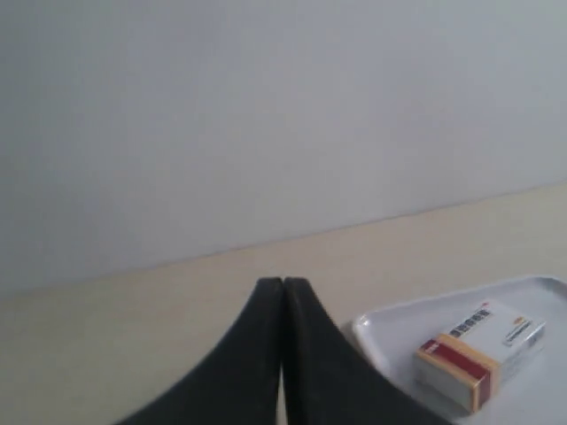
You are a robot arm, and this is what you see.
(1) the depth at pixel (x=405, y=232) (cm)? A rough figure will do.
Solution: 70
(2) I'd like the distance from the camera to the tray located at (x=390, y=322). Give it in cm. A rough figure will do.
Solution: 49
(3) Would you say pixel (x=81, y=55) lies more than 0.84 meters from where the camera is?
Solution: Nope.
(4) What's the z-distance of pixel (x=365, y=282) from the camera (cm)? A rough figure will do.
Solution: 58
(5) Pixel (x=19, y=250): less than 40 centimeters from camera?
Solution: Nope.
